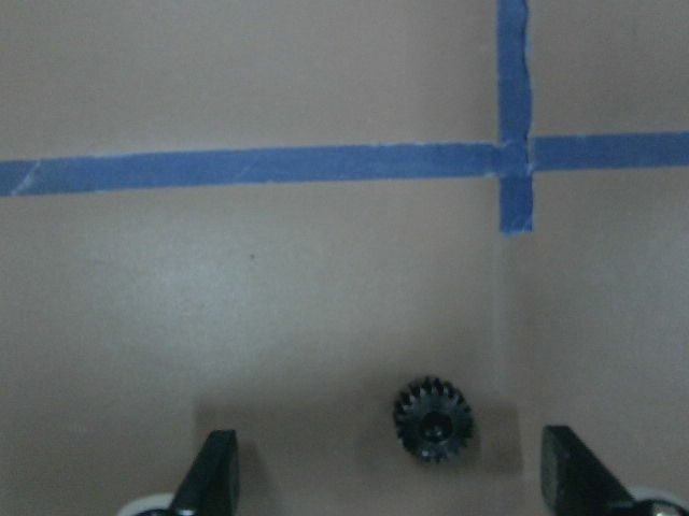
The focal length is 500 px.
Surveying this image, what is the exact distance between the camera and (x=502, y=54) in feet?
0.47

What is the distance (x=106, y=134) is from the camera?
142mm

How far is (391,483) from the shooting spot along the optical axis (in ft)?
0.49

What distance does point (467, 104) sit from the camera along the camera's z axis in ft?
0.47

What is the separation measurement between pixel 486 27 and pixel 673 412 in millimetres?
127

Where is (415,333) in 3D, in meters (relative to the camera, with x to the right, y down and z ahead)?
(0.020, 0.022, 0.147)

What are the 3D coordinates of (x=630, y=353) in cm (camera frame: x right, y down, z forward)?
(8.5, 2.8, 14.9)

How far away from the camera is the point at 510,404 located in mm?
149

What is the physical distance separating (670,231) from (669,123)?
0.03m

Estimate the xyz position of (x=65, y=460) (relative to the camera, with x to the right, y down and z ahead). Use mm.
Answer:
(-84, 60, 148)

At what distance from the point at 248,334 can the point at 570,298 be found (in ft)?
0.31

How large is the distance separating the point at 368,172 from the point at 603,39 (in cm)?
7.8

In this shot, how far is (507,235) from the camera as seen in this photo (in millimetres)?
146

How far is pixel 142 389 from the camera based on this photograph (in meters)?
0.15

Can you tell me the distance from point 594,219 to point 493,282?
3.5cm

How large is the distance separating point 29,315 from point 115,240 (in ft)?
0.11

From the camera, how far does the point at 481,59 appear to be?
143mm

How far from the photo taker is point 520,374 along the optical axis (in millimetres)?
149
